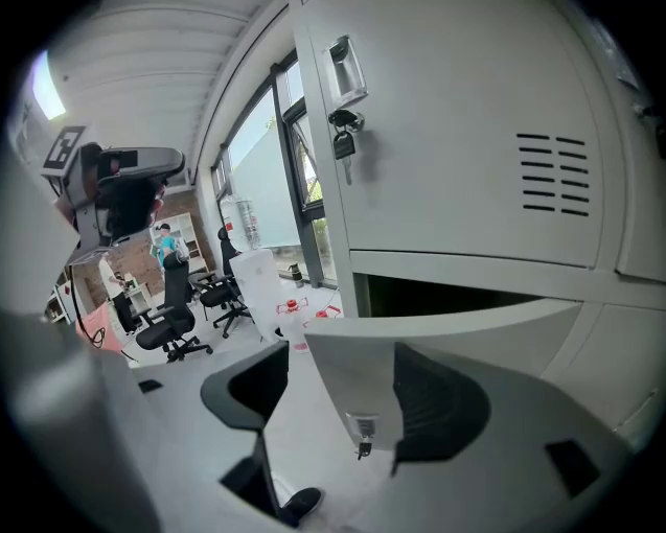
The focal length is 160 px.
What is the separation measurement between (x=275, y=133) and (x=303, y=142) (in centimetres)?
40.2

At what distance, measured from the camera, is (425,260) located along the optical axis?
141mm

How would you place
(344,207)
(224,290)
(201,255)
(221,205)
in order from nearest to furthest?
(344,207) < (221,205) < (224,290) < (201,255)

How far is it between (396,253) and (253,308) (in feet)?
4.44

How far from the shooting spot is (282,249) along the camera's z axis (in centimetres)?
187.4

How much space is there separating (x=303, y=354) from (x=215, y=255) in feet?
11.40

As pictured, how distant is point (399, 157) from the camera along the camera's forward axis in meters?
0.12

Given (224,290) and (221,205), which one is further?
(224,290)

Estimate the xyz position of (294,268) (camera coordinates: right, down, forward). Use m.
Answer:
(-0.375, 0.015, 1.513)

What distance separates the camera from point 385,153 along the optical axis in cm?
12.7

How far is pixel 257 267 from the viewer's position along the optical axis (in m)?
1.14

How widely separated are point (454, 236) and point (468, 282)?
4.6 centimetres

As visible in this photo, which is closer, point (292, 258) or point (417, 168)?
point (417, 168)

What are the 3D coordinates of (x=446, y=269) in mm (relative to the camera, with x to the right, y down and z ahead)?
(107, 2, 129)

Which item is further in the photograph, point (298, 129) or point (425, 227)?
point (298, 129)

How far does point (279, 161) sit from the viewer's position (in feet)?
4.22

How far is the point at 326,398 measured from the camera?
724 mm

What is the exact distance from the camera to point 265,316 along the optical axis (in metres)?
1.22

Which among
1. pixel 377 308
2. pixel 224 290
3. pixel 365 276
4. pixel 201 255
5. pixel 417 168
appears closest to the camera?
pixel 417 168

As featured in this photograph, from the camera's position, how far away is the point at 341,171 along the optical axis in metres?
0.16

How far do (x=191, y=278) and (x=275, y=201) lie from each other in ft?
5.26

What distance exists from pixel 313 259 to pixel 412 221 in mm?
1311

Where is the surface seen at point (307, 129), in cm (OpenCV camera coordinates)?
(-20.3, -108.6, 101.3)
